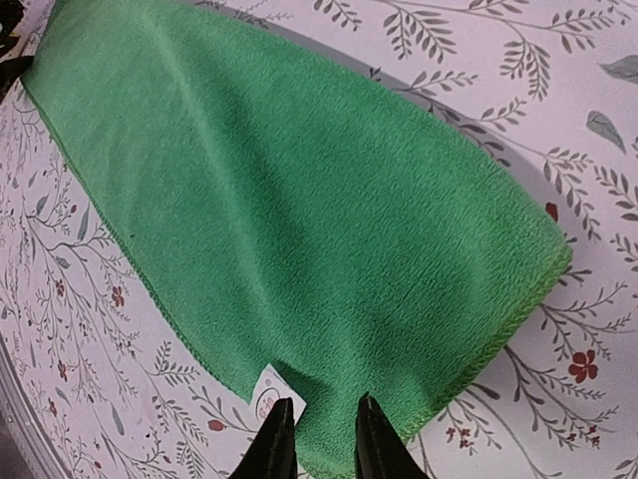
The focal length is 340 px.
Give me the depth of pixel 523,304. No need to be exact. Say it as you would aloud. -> Nine centimetres
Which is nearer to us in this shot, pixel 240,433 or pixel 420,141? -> Pixel 420,141
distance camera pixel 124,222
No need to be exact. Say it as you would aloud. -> Eighteen centimetres
